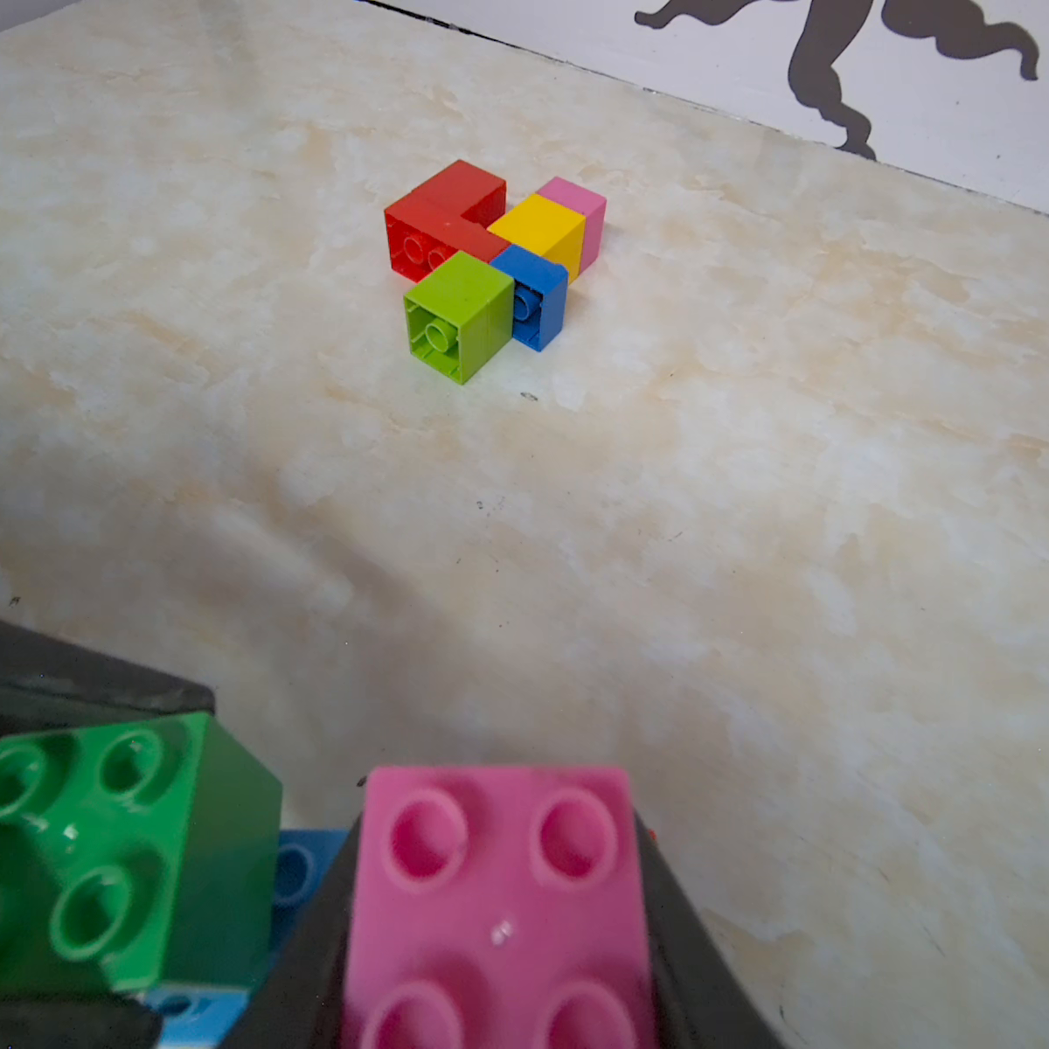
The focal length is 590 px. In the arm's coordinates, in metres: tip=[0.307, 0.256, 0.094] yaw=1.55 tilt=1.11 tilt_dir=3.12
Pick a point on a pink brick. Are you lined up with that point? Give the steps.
Pink brick: at (499, 899)
Where the gripper would land if it went straight down: (502, 839)
Offset right in the picture: about -0.001 m
Offset up in the picture: about -0.010 m
Picture right, in the arm's axes = (cos(yaw), sin(yaw)) = (cos(1.55), sin(1.55)) = (0.021, 1.000)
Picture up, in the arm's axes = (-sin(yaw), cos(yaw)) = (-1.000, 0.021)
Move = offset right * picture right + offset up * picture up = -0.001 * (0.021, 1.000) + (-0.010) * (-1.000, 0.021) = (0.010, -0.001) m
Target = tip + move = (0.307, 0.256) + (0.010, -0.001) = (0.317, 0.255) m
Distance to move = sqrt(0.010^2 + (-0.001)^2) = 0.010 m
Lined up (within 0.02 m)? 0.010 < 0.02, so yes
